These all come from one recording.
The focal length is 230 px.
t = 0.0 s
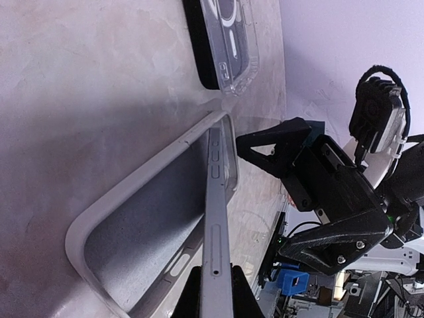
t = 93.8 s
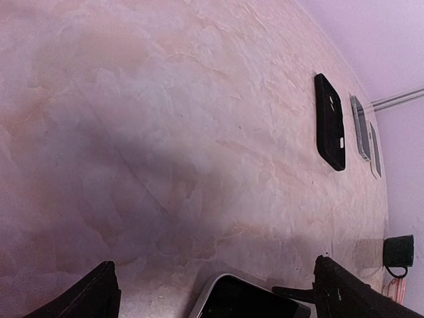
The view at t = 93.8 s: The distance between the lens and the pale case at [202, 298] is 133 millimeters.
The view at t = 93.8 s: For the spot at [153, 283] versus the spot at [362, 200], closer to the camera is the spot at [153, 283].
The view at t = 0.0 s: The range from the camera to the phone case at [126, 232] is 100 millimeters.
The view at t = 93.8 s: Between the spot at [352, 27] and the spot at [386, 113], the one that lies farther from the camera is the spot at [386, 113].
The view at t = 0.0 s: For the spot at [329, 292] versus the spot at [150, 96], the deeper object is the spot at [329, 292].
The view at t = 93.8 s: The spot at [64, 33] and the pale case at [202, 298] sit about 192 millimeters from each other.
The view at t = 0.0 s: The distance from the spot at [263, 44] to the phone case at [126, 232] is 292 millimeters.
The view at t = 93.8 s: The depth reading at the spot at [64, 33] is 113 millimeters.
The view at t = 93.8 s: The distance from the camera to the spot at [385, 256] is 462 millimeters.
